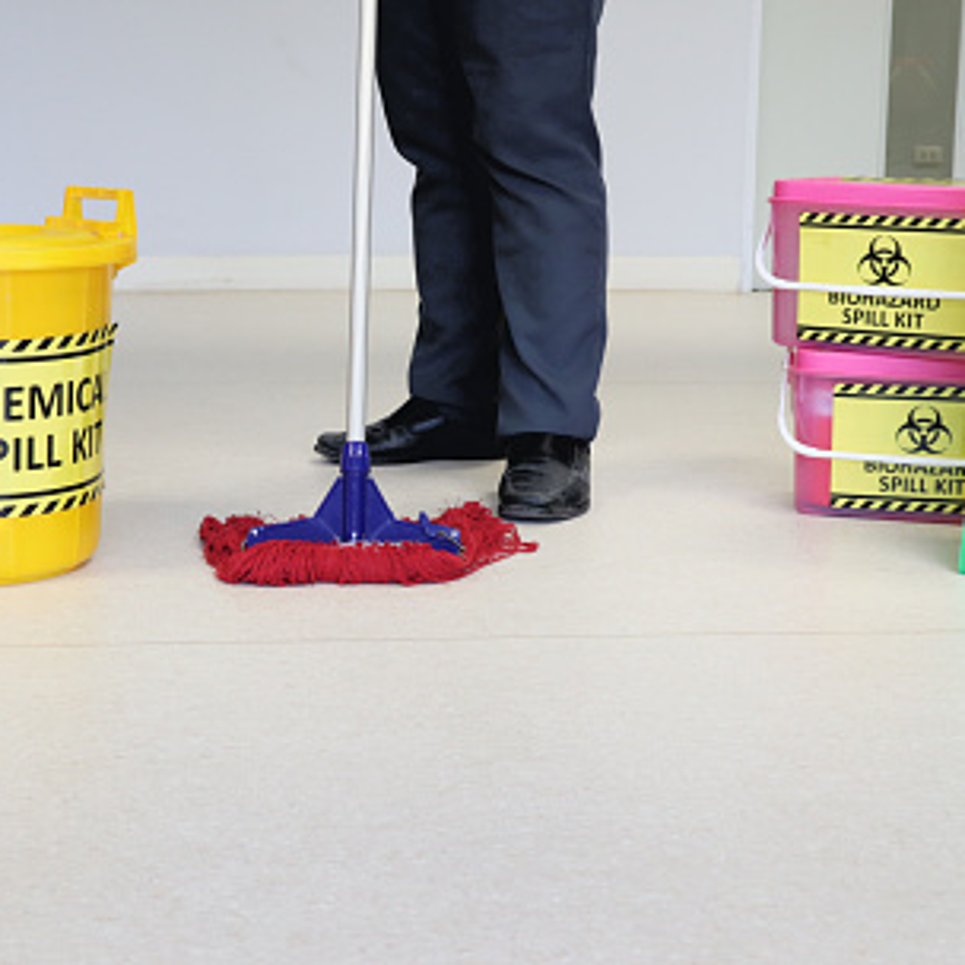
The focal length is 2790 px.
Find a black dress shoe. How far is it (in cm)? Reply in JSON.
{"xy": [417, 436], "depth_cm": 437.6}
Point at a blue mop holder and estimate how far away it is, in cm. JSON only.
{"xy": [357, 515], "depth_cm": 367.0}
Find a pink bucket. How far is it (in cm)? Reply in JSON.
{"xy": [884, 265], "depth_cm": 387.3}
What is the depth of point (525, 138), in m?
3.972
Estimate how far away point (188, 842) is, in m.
2.764
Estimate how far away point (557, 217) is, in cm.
400.5
